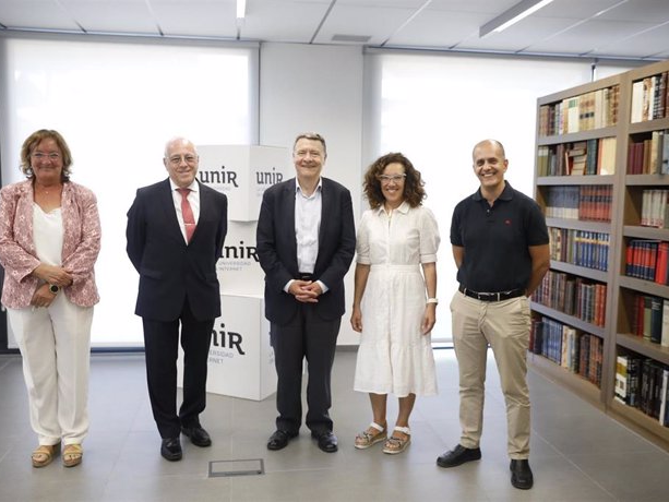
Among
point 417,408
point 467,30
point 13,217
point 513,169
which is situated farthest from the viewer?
point 513,169

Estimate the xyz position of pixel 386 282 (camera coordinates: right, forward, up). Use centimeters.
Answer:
(27, 325, -16)

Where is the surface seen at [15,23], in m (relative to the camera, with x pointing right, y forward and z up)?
(-2.49, 4.89, 1.78)

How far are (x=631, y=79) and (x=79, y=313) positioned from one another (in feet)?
11.3

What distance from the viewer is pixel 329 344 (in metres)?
3.38

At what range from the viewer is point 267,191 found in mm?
3370

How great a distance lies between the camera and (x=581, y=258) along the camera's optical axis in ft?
14.7

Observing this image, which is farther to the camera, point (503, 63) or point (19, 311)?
point (503, 63)

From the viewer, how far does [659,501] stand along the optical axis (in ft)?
9.64

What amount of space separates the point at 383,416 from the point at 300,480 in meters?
0.67

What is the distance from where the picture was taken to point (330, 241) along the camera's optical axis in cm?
329

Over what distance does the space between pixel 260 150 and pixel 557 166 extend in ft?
7.44

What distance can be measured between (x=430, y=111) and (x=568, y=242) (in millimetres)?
1817

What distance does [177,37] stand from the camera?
5283mm

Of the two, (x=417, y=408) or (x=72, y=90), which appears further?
(x=72, y=90)

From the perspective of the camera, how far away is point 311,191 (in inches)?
131

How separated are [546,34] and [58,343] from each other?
14.0 ft

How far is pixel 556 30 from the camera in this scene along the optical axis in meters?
4.96

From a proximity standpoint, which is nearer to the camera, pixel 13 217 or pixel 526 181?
pixel 13 217

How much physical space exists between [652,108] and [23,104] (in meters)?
4.71

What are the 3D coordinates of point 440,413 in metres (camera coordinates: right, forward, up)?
(0.69, 4.08, -1.05)

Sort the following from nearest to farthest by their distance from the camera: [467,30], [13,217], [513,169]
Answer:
1. [13,217]
2. [467,30]
3. [513,169]

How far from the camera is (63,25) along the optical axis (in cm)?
493
